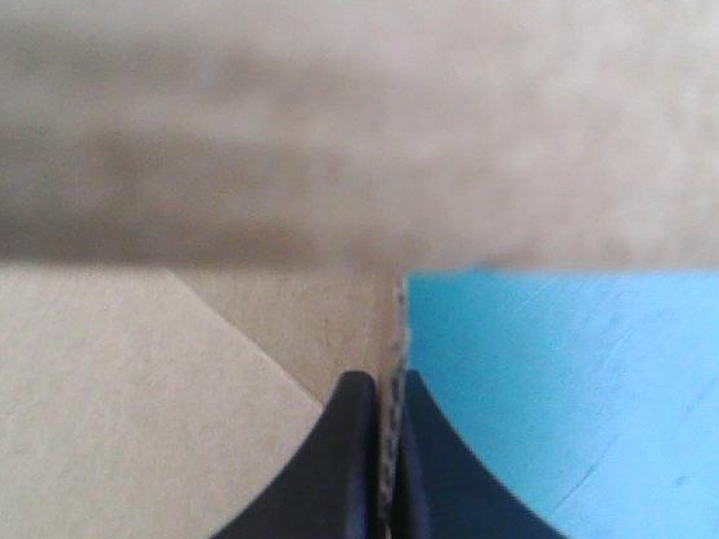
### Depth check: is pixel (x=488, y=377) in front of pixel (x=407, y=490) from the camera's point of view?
No

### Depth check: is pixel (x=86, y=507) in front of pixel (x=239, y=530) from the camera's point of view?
No

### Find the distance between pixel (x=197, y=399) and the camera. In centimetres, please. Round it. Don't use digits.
Thirty-two centimetres

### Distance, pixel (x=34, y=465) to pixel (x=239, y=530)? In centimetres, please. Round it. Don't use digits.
Thirty centimetres

